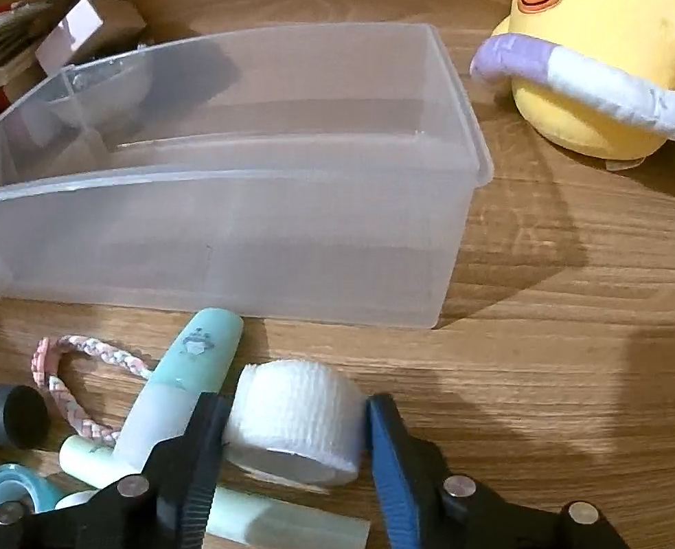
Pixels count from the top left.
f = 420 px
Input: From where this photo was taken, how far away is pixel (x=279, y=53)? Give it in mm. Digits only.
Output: 228
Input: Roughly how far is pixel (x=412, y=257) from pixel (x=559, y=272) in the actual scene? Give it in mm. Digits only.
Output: 91
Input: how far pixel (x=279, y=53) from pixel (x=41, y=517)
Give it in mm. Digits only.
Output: 249
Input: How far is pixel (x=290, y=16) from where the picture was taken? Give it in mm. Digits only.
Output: 308
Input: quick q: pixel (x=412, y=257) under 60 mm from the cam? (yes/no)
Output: no
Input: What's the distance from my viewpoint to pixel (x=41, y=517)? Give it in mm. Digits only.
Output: 59
